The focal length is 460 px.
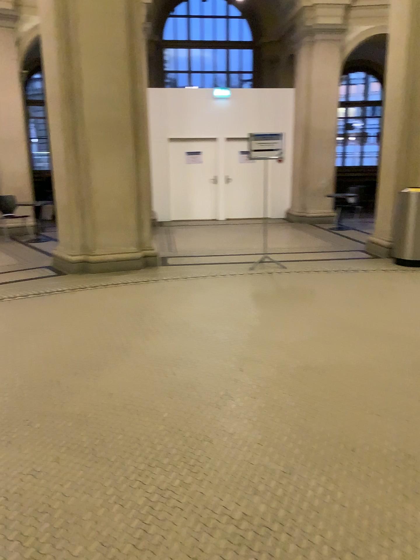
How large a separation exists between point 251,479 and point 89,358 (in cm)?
167

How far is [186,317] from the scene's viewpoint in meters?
4.21

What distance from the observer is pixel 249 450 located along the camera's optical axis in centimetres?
226

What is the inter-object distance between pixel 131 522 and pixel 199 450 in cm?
53

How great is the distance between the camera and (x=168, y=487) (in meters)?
2.00

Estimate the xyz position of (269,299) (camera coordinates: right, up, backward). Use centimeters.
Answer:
(60, -26, -464)

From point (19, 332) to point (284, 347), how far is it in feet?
7.12

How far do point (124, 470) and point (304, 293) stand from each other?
314cm

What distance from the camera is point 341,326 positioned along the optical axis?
3.93 m

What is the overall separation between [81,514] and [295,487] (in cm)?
89

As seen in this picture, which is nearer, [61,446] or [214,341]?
[61,446]

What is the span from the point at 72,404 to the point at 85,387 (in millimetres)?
219

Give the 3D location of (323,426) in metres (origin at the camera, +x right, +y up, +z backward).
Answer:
(0.60, -0.81, -2.45)

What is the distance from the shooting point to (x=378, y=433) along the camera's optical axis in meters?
2.38

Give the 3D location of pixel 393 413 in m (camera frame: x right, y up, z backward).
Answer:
(1.02, -0.77, -2.56)

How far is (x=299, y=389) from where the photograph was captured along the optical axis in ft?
9.37

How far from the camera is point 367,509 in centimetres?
186

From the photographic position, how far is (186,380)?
9.79 ft

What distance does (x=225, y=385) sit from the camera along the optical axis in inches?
115
